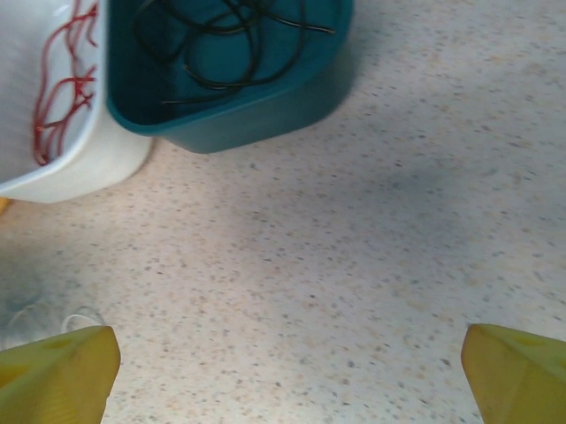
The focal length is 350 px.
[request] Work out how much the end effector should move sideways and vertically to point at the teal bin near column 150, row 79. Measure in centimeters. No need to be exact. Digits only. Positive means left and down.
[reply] [+10, -5]
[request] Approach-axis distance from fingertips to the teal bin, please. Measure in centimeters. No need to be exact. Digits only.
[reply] 21
